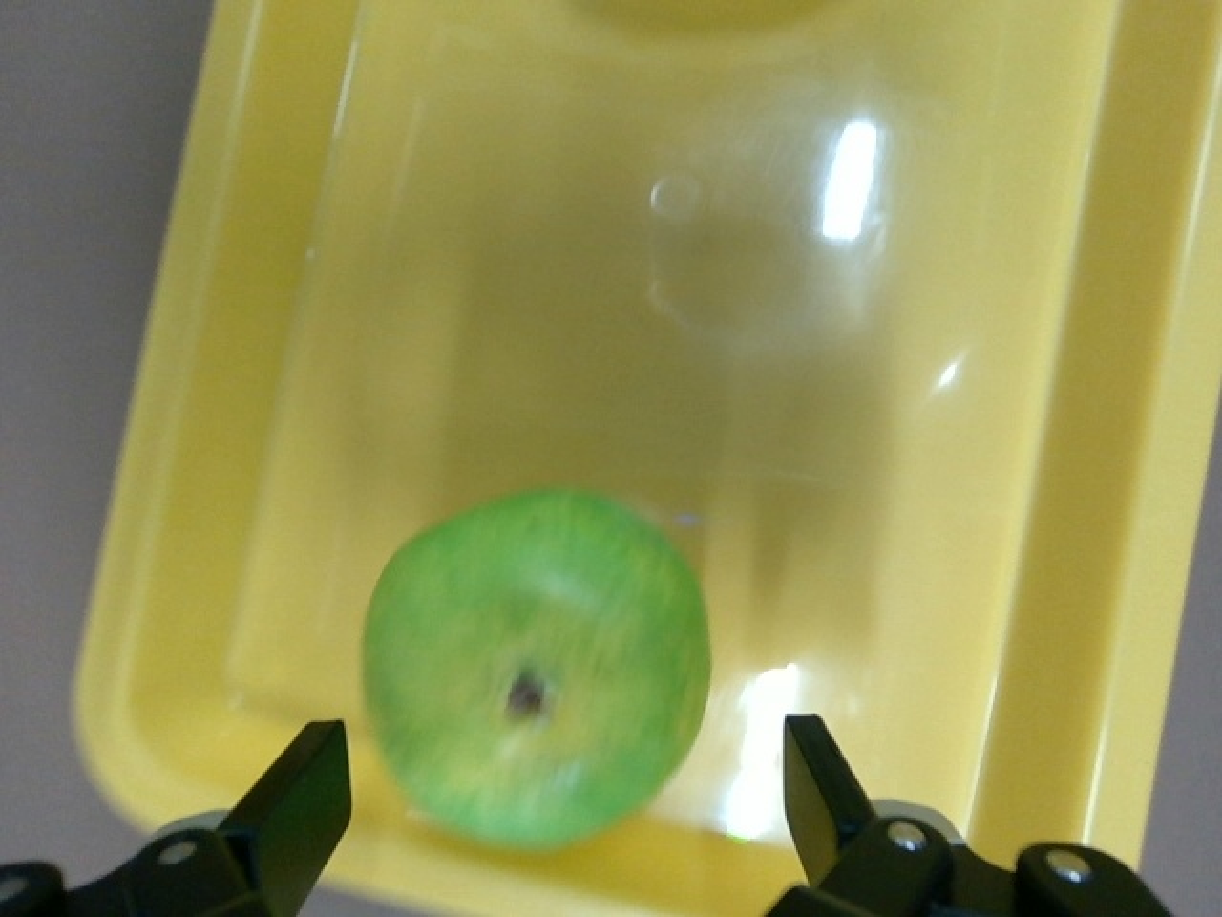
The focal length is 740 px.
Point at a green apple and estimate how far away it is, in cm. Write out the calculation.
Pixel: (539, 665)
Edge pixels: (375, 729), (705, 608)
Apparent span = sqrt((705 - 375)^2 + (729 - 608)^2) = 351 px
Real span: about 7.1 cm
Distance = focal length * real span / apparent span = 740 * 7.1 / 351 = 15.0 cm
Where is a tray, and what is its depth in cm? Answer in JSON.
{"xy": [1079, 480], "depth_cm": 18.3}
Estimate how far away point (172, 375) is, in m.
0.197
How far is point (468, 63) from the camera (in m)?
0.219
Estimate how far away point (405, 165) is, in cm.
22.0
